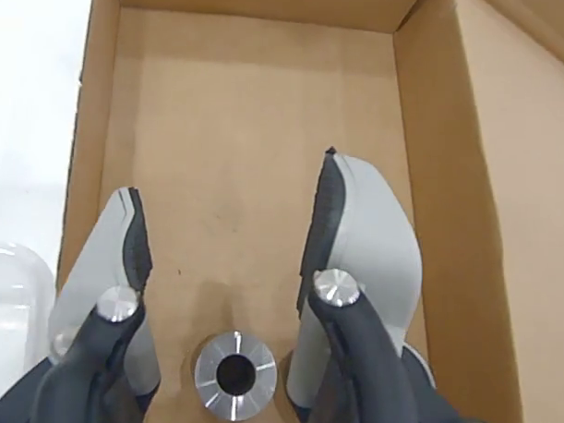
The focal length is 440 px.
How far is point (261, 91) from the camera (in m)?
0.302
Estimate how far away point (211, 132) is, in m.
0.288
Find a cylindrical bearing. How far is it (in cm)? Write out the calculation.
Pixel: (234, 369)
Endpoints: (208, 410), (262, 343)
Apparent size = √((262 - 208)² + (410 - 343)²) = 86 px
Actual size ≈ 3.7 cm
Depth = focal length · actual size / apparent size = 440 · 3.7 / 86 = 18.9 cm
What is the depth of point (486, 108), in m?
0.249
